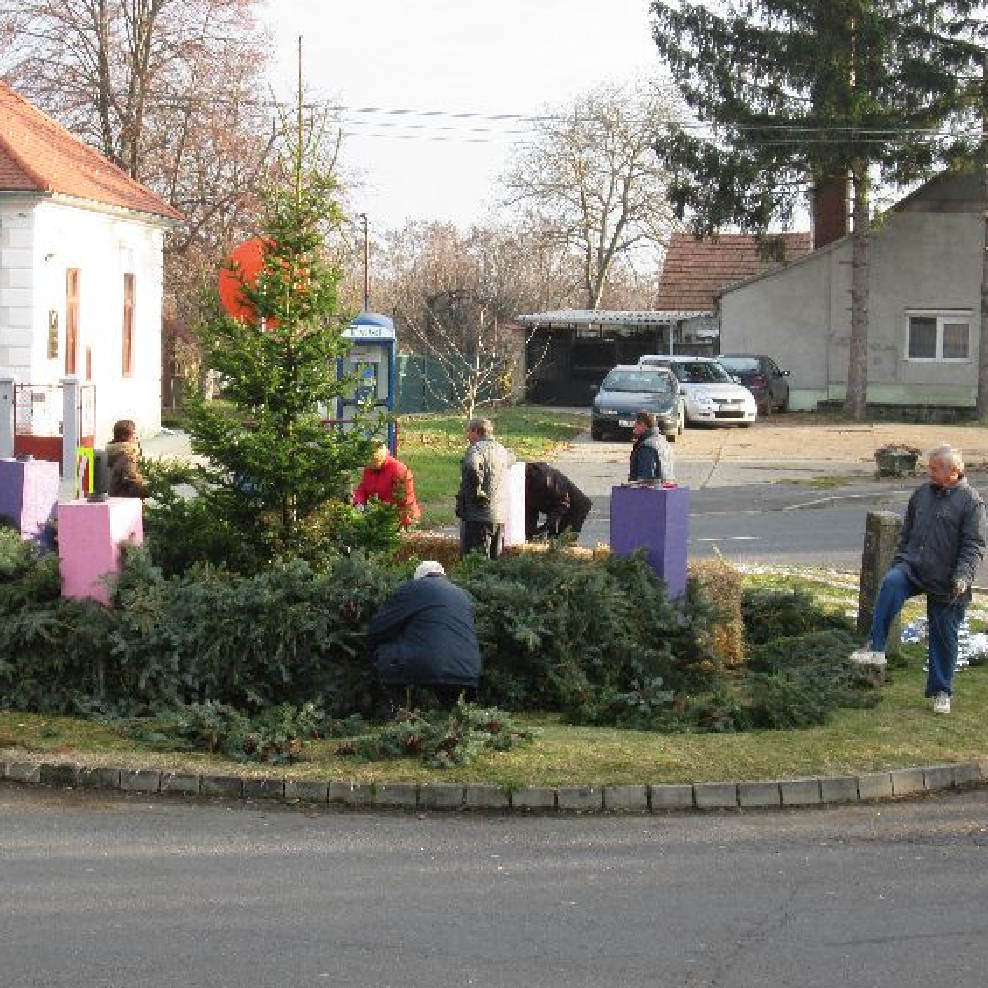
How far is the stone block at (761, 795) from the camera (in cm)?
980.5
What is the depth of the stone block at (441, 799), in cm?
971.9
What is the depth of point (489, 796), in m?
9.711
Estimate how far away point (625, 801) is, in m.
9.695
